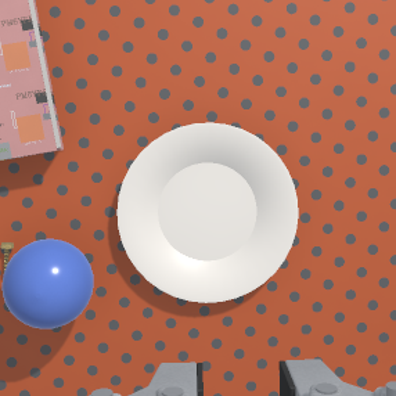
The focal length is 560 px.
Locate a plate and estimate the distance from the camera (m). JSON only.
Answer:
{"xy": [208, 212], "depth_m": 0.453}

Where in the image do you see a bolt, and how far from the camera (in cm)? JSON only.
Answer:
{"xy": [7, 252], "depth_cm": 44.8}

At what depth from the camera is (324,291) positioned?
0.468 meters

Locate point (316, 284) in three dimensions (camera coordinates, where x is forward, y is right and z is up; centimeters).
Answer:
(46.7, 9.9, -7.2)

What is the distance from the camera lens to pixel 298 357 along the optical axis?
473 millimetres

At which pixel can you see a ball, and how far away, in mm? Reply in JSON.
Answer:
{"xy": [47, 284], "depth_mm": 391}

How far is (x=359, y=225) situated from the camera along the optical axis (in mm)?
463

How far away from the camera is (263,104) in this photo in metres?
0.449

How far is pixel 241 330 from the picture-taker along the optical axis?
46.8 cm

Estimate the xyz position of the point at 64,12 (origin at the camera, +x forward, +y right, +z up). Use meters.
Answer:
(0.436, -0.105, 0.146)

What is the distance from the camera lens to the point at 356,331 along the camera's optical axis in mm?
472

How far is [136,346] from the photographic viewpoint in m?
0.466

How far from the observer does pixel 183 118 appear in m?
0.448
